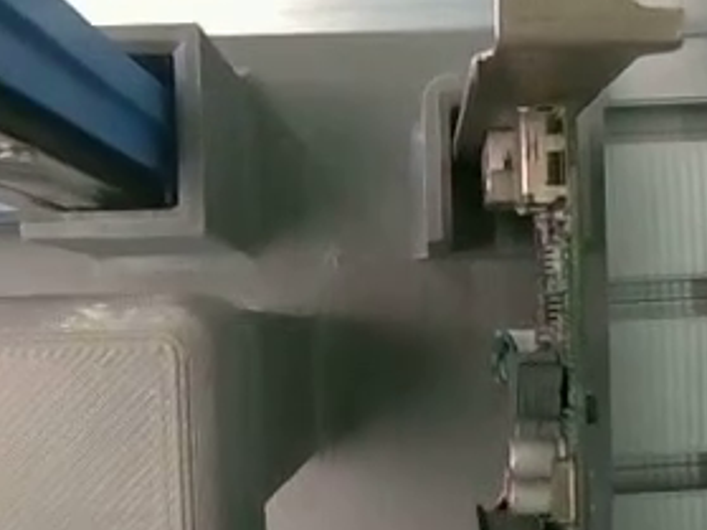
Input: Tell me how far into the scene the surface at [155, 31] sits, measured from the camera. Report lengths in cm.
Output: 18.7 centimetres
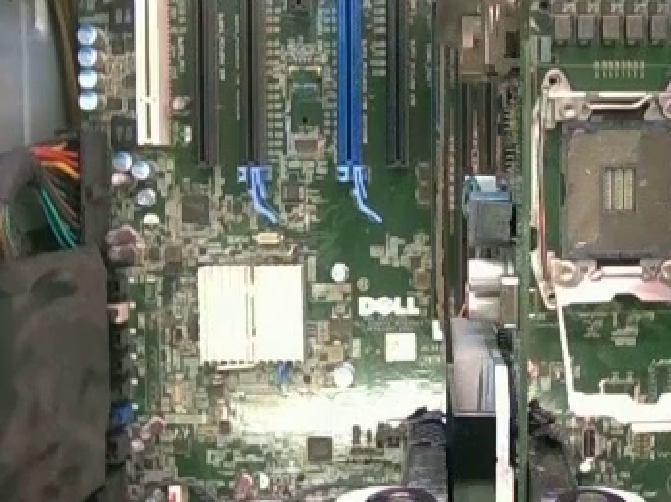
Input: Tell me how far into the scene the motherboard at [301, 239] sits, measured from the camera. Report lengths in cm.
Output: 33.4 centimetres
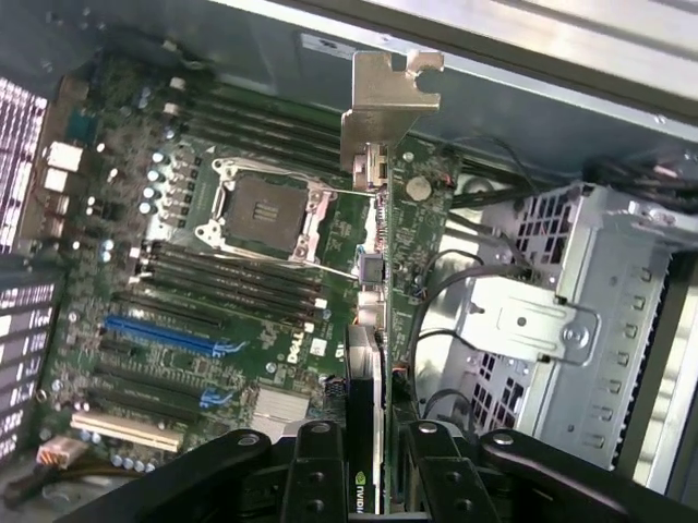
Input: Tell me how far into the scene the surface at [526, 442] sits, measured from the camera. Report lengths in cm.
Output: 9.8 centimetres
